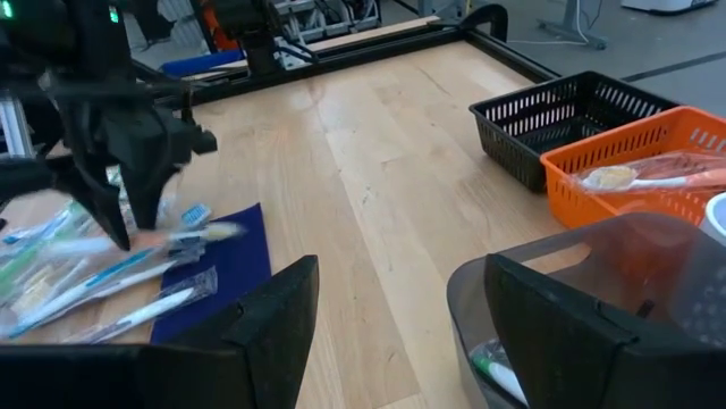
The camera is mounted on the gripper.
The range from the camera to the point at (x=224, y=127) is 54.7 cm.
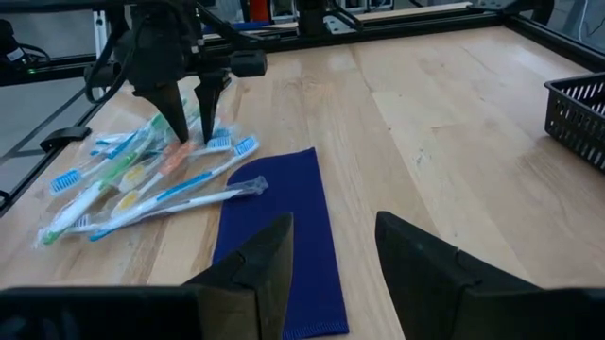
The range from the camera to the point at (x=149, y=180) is 31.9 cm.
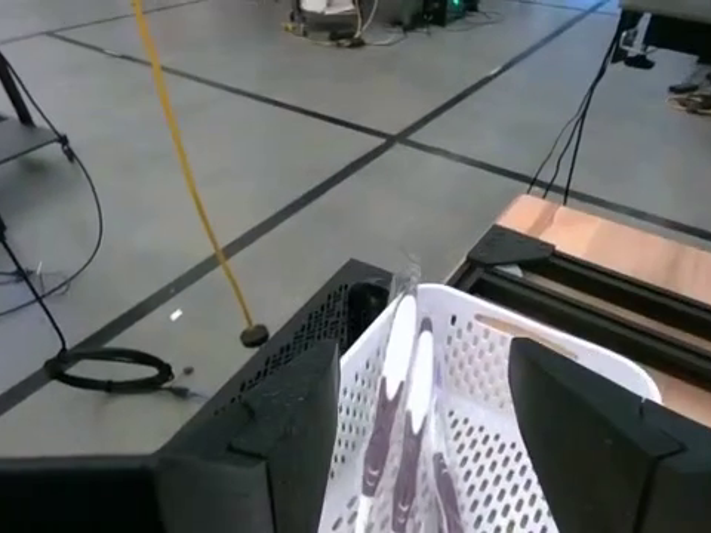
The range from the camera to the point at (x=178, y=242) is 186.1 cm.
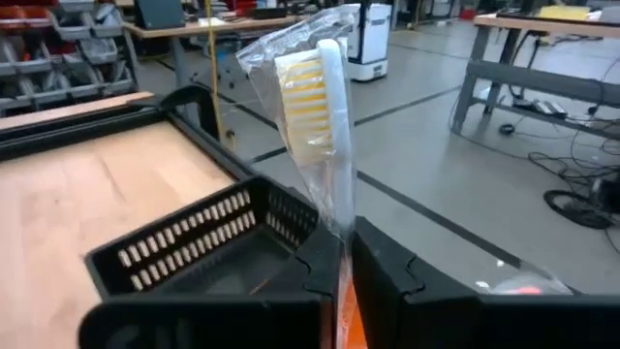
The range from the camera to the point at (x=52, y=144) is 44.8 cm.
